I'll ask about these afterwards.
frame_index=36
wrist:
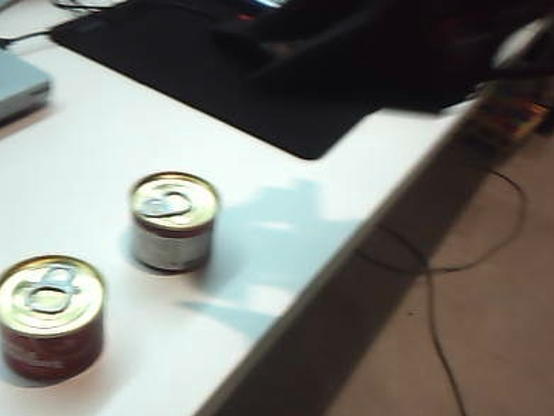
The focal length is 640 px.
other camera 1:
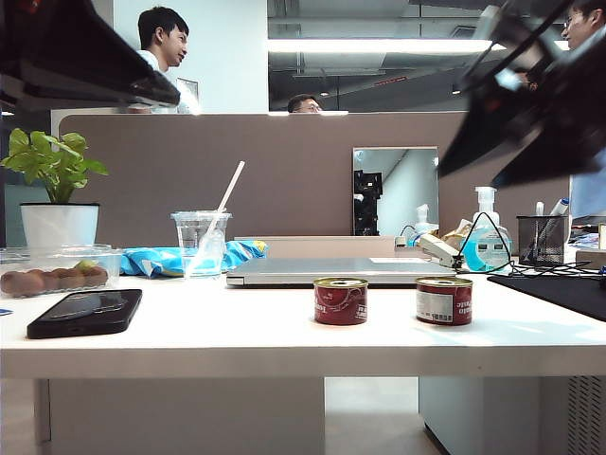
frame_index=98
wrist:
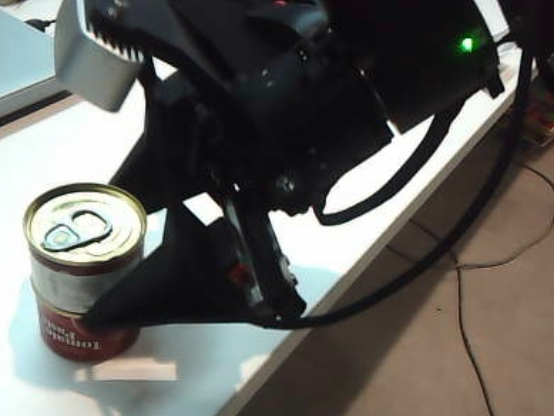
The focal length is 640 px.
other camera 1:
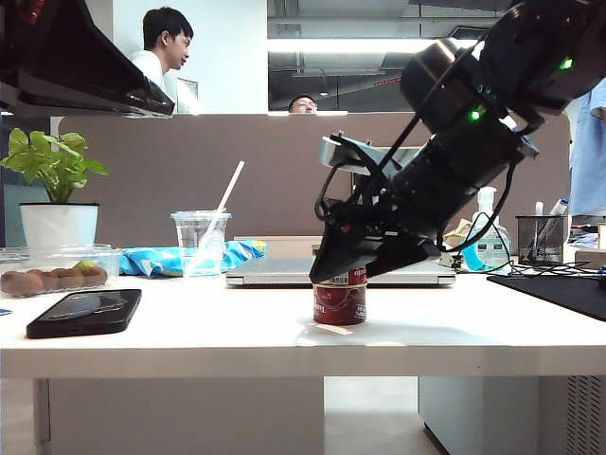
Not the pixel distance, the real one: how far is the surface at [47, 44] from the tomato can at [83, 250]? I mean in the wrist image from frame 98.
about 28.0 centimeters
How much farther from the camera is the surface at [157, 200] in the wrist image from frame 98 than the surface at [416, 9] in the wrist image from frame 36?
8.0 centimeters
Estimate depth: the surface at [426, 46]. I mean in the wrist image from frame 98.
about 24.6 centimeters
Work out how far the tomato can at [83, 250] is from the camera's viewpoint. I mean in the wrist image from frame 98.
about 27.8 centimeters
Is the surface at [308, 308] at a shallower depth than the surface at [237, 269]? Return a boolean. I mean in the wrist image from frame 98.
false
